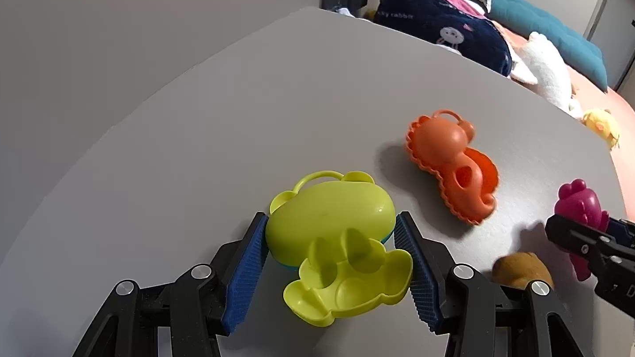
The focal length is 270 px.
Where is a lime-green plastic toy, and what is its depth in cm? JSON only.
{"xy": [332, 230], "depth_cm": 9.7}
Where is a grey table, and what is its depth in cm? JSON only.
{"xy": [288, 97], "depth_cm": 21.3}
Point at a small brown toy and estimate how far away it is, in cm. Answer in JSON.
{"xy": [520, 267], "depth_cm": 10.8}
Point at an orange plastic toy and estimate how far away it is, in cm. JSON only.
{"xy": [452, 166], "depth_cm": 15.2}
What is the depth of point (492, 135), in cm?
21.0
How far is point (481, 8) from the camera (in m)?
1.254
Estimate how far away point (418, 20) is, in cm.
45.1
